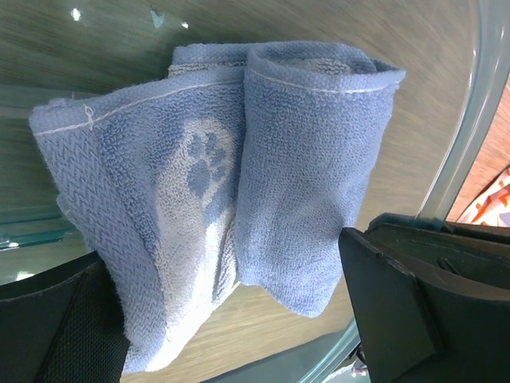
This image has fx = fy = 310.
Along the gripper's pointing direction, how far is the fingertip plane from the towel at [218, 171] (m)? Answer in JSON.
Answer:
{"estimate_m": 0.010}
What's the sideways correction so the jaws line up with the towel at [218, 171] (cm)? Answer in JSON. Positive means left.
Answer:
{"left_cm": 1.2}
